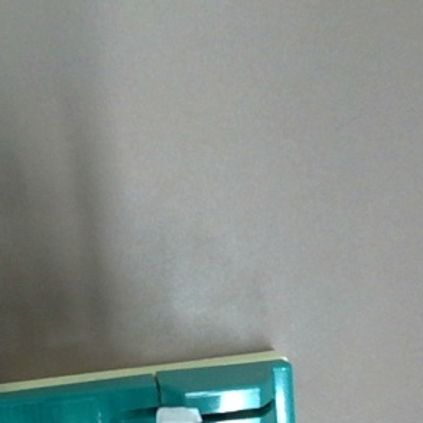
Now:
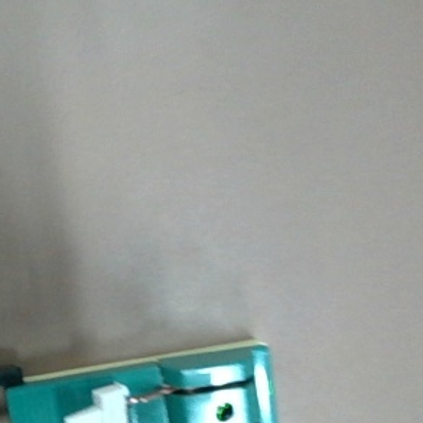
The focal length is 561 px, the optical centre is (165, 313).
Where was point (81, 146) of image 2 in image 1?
[76, 108]
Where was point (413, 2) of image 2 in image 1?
out of view
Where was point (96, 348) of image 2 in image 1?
[85, 353]
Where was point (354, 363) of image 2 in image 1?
[391, 383]
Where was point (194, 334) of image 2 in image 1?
[202, 341]
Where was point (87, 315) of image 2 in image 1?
[75, 314]
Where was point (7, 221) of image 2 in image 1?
out of view
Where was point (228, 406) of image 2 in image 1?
out of view
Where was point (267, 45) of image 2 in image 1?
out of view
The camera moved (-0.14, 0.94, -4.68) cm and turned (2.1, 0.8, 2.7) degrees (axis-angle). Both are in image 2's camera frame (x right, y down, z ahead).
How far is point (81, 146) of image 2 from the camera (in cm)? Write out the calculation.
Match in image 1: (76, 108)
Lens distortion: small
Without the rotation = (76, 108) rotated by (-2.1, -0.8, -2.7) degrees = (60, 135)
Parallax in x = 60 − 81 = -21 px
Pixels from centre = 60 − 165 = -105 px
Depth = (focal length × move right − pixels from centre × move ahead) / parallax = (561 × (-0.14) − (-105) × (-4.68)) / (-21) = (-78.54 − 491.4) / (-21) = -569.94 / (-21) = 27.1 cm
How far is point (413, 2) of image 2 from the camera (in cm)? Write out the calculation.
Match in image 1: out of view, so can't triangulate
Depth ≈ 28.6 cm
